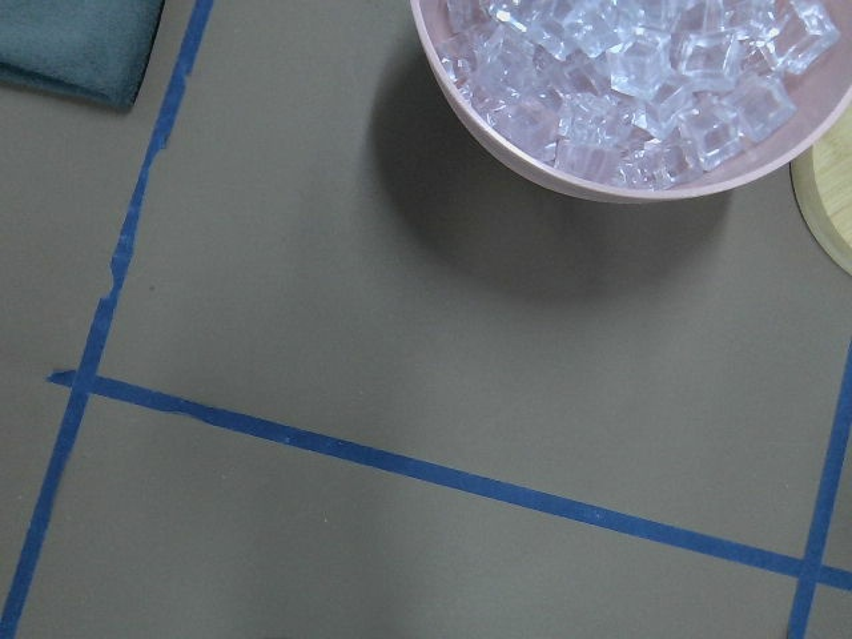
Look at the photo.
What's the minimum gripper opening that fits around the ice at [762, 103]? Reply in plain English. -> Just about 1.1 inches.
